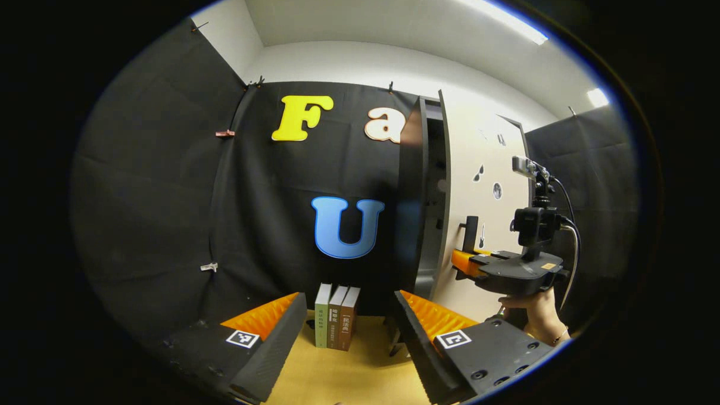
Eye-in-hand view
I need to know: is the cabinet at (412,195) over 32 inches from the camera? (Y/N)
N
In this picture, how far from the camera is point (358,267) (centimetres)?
82.0 centimetres
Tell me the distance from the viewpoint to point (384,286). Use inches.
32.4 inches
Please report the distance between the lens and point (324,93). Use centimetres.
86.3 centimetres
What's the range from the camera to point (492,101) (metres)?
1.063 metres
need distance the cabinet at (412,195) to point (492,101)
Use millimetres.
1418 millimetres
